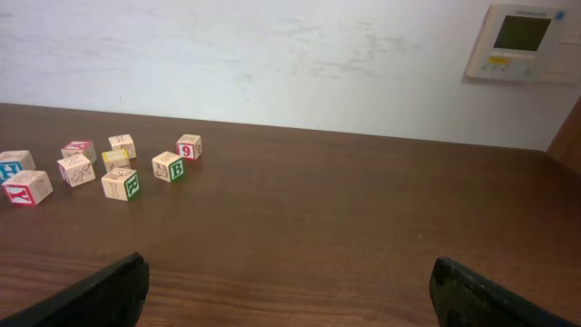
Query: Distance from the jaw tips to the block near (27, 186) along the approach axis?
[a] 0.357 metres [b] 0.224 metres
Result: [b] 0.224 metres
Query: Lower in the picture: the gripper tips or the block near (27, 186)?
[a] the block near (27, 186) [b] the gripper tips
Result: [b] the gripper tips
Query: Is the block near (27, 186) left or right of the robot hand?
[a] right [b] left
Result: [b] left
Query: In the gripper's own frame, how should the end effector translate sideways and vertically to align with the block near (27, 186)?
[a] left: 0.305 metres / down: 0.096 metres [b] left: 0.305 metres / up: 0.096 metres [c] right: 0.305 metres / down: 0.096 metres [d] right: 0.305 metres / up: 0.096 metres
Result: [a] left: 0.305 metres / down: 0.096 metres
